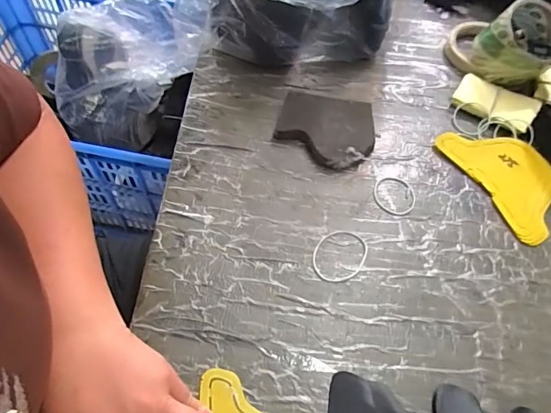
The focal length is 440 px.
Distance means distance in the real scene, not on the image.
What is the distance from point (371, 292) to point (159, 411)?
21.0cm

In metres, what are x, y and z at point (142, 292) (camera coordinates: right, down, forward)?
(-0.119, 0.077, 0.391)

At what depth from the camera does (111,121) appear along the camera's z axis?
2.782 ft

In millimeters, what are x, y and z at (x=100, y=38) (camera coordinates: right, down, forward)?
(-317, -303, 790)

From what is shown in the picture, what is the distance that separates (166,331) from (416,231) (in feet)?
0.857

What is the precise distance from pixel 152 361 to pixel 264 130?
27.9 cm

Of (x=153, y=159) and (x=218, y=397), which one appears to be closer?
(x=218, y=397)

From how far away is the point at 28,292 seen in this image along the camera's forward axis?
0.842 feet

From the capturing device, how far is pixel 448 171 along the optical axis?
0.485 meters

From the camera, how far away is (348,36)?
0.549 m

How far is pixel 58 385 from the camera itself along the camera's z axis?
285mm

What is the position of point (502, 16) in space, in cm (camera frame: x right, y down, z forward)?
(26.8, -22.5, 51.6)

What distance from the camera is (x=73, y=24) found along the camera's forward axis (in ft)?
2.554

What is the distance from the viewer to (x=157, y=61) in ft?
2.533

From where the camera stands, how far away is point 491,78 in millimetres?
539

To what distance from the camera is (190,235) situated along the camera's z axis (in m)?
0.421

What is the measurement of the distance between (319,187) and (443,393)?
0.223 meters

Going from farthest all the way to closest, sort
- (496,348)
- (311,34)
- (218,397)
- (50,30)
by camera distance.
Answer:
1. (50,30)
2. (311,34)
3. (496,348)
4. (218,397)

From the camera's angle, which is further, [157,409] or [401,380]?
[401,380]

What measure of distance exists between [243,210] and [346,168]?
12.4 centimetres

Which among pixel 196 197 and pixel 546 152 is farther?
pixel 546 152

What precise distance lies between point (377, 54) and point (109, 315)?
1.502ft

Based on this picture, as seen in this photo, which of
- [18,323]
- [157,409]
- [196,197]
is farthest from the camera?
[196,197]
